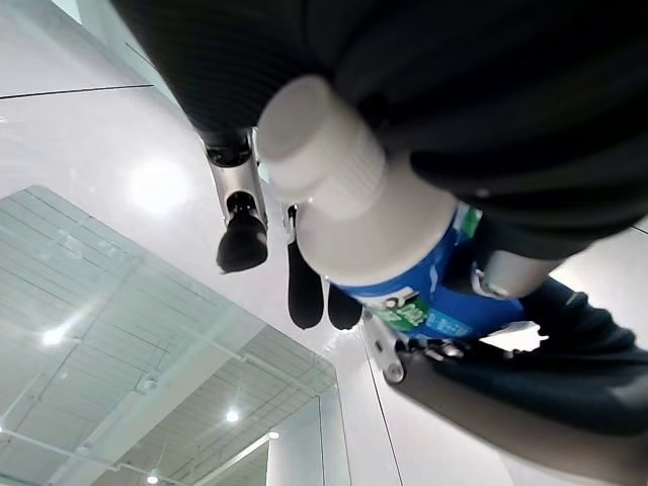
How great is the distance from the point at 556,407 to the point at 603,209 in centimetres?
10.0

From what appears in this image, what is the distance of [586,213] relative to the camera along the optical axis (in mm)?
58

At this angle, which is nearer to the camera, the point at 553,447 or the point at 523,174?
the point at 523,174

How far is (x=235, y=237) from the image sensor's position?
0.137 meters

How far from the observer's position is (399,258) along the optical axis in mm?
86

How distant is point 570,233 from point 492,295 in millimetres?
45

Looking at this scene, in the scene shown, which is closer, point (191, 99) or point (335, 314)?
point (191, 99)

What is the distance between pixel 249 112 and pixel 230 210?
4.6 centimetres

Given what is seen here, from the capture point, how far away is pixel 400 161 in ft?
0.241

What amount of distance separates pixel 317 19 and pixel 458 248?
0.068 metres

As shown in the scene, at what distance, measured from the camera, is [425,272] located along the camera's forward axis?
0.099m

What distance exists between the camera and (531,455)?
0.125 meters

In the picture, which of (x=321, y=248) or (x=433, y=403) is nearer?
(x=321, y=248)

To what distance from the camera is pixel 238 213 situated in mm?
136

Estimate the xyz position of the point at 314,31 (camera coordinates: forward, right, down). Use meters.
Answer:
(0.063, -0.003, -0.046)

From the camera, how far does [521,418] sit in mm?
131

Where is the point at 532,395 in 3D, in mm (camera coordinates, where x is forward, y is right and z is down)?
(134, 84, 56)

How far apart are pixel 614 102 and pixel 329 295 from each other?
0.109 m

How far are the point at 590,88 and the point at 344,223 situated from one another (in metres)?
0.054

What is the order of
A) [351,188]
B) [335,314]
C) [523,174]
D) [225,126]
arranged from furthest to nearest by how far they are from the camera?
[335,314] → [225,126] → [351,188] → [523,174]

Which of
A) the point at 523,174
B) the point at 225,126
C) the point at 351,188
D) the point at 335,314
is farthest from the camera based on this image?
the point at 335,314

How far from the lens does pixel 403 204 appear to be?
7.6cm

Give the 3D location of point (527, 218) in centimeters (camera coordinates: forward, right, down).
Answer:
(6.2, 3.8, -0.9)
